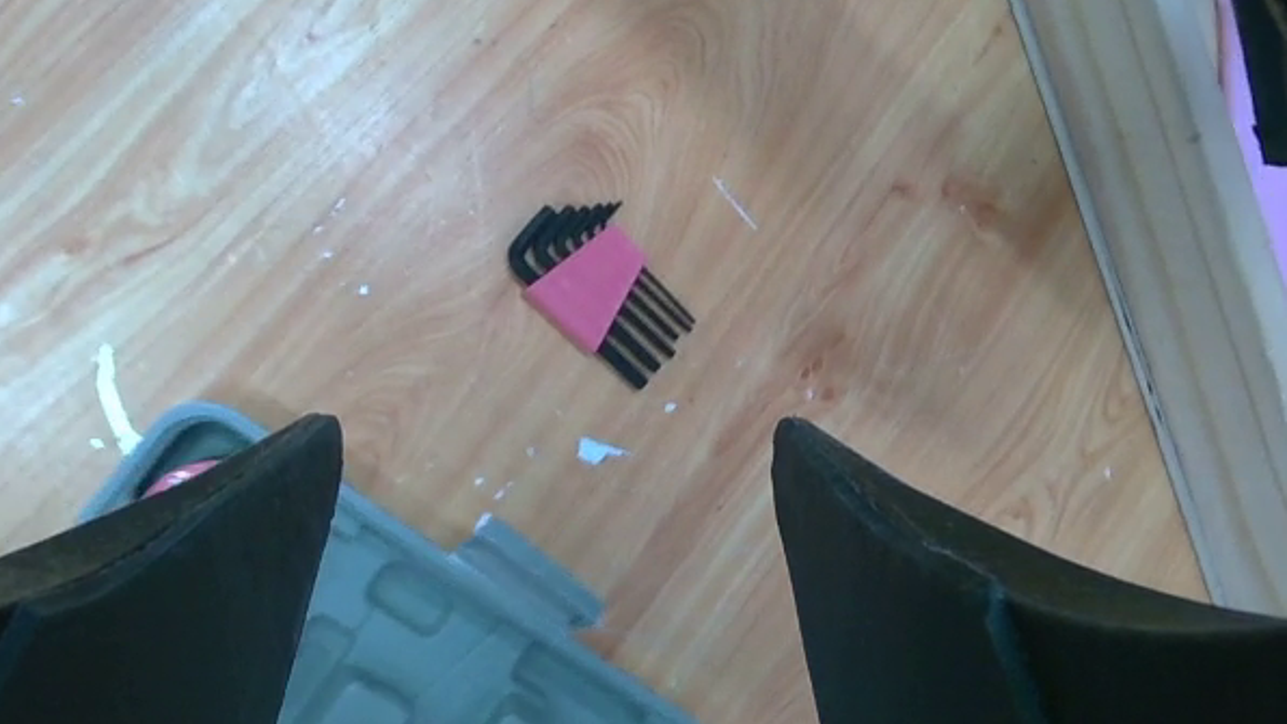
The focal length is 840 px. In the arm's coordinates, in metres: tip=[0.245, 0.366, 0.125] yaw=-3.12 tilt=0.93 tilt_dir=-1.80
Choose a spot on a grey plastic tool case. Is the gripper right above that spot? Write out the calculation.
Grey plastic tool case: pixel (450, 722)
Going straight down, the gripper lands at: (455, 401)
Gap right in the picture ≈ -0.003 m
Gap up in the picture ≈ -0.091 m
Picture right, in the arm's axes = (cos(yaw), sin(yaw)) = (cos(-3.12), sin(-3.12)) = (-1.000, -0.022)
Picture up, in the arm's axes = (-sin(yaw), cos(yaw)) = (0.022, -1.000)
Move = gap right × picture right + gap up × picture up = -0.003 × (-1.000, -0.022) + (-0.091) × (0.022, -1.000) = (0.001, 0.091) m
Goal = tip + move = (0.245, 0.366) + (0.001, 0.091) = (0.246, 0.457) m
Distance to move = √(0.001² + 0.091²) = 0.091 m
Lined up (within 0.02 m)? 0.091 ≥ 0.02, so no
